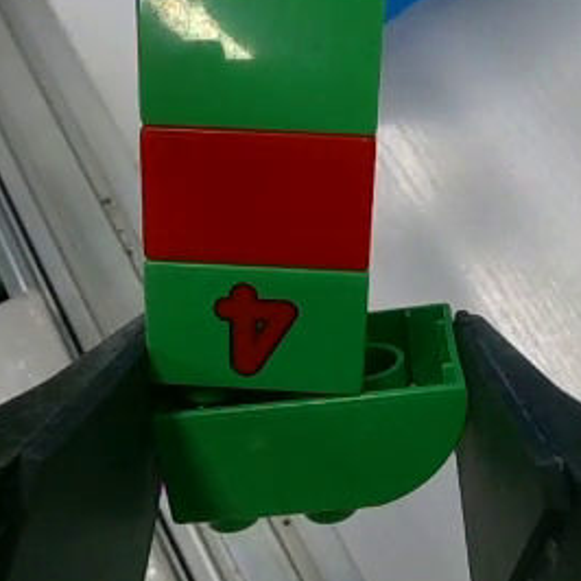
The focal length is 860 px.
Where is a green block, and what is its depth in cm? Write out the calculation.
Pixel: (254, 53)
Edges: (138, 47), (380, 57)
Span in the image = √((380 - 138)² + (57 - 47)²) = 242 px
Physical span ≈ 3.1 cm
Distance = focal length · physical span / span in the image = 860 · 3.1 / 242 = 11.0 cm
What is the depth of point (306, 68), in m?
0.110
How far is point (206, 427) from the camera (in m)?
0.126
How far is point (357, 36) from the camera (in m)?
0.109
